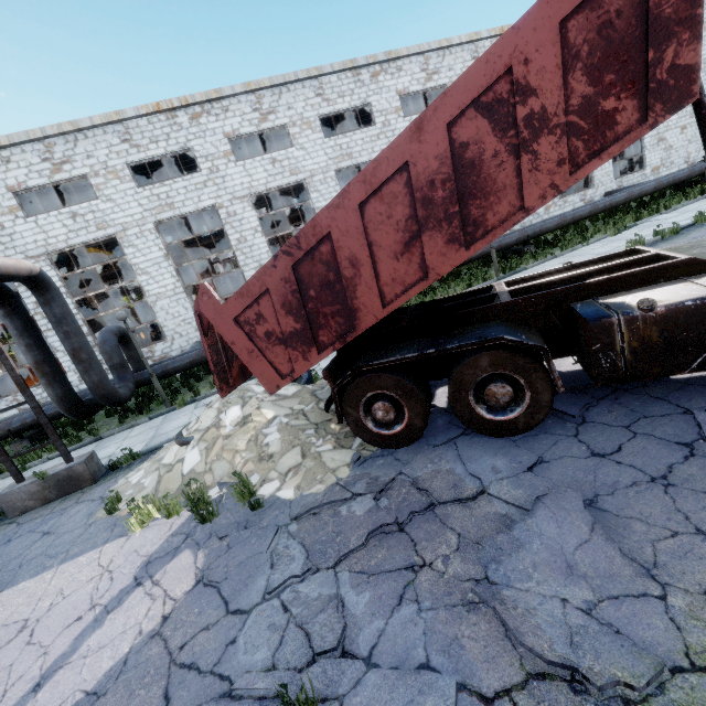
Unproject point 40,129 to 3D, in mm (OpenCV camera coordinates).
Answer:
(-12562, -8973, 14180)

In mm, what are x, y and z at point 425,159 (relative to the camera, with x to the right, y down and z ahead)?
(746, -1998, 3643)

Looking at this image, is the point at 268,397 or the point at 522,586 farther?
the point at 268,397

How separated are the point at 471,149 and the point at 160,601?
234 inches

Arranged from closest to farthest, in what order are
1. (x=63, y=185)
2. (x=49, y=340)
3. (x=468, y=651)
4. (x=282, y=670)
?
(x=468, y=651) < (x=282, y=670) < (x=49, y=340) < (x=63, y=185)

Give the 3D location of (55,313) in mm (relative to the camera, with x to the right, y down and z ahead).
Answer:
(-8073, -1063, 9586)

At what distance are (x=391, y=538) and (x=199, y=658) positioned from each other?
2063mm

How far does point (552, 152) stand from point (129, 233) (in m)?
17.6

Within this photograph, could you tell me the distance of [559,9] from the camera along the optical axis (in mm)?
2967

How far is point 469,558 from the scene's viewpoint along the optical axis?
3.29 m

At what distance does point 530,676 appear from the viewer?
236 cm

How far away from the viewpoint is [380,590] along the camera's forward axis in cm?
328

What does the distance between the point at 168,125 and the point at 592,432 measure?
19.3 metres

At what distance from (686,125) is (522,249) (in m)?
19.2

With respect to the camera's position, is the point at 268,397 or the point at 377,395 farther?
the point at 268,397

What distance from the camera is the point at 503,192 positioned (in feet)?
11.7

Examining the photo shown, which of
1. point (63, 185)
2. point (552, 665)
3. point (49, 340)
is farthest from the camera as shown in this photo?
point (63, 185)

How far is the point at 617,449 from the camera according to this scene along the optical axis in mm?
3957

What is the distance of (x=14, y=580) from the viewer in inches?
210

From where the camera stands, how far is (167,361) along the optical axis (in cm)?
1416

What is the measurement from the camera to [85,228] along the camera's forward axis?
50.4 ft

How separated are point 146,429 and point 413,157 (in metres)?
10.6

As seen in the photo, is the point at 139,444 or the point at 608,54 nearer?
the point at 608,54
